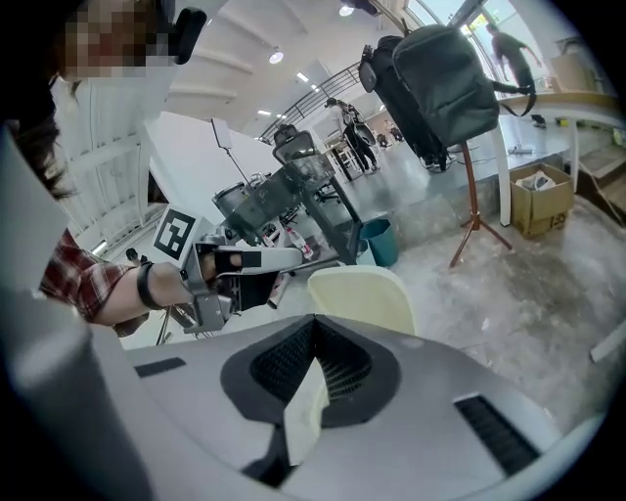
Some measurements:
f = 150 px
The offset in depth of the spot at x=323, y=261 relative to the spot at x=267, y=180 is 30.9 cm.
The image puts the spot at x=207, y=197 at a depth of 151.6 cm.
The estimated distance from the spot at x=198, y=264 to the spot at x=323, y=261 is 74.6 cm.
